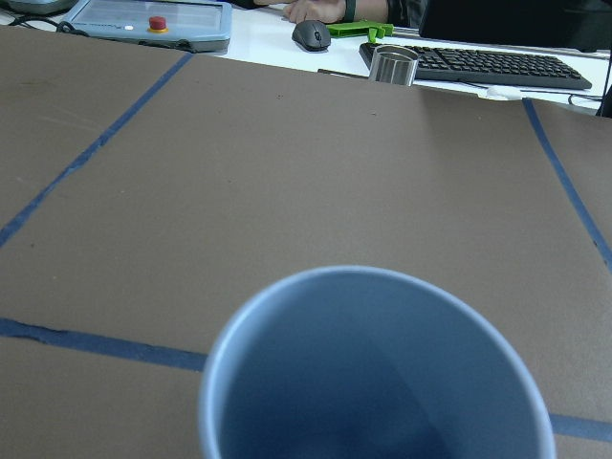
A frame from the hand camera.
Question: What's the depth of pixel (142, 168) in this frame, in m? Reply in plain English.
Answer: The estimated depth of pixel (142, 168) from the camera is 0.343 m.

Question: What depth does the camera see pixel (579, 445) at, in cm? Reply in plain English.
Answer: Pixel (579, 445) is at a depth of 21.0 cm.

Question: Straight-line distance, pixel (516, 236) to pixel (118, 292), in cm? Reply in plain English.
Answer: The 3D distance between pixel (516, 236) and pixel (118, 292) comes to 27.5 cm.

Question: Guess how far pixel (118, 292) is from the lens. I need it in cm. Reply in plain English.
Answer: Pixel (118, 292) has a depth from the camera of 25.0 cm.

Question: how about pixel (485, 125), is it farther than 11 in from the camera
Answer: yes

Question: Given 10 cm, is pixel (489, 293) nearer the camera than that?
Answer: no

